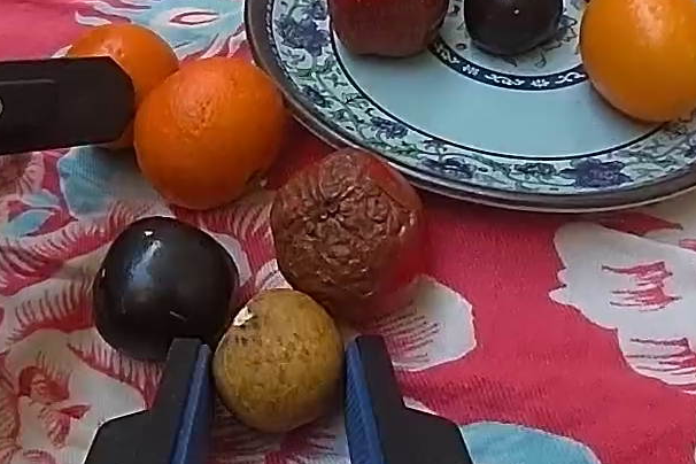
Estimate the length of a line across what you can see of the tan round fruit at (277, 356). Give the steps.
Real size ≈ 2.5 cm
Opposite edges: (277, 290), (277, 432)
Size in pixels = 432 − 290 = 142 px
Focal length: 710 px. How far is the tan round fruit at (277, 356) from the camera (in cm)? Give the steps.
Depth = focal length × real size ÷ size in pixels = 710 × 2.5 ÷ 142 = 12.5 cm
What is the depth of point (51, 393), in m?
0.14
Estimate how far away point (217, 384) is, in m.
0.12
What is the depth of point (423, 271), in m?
0.14
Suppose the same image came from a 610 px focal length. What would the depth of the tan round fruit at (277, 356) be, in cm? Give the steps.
Depth = focal length × real size ÷ size in pixels = 610 × 2.5 ÷ 142 = 10.7 cm
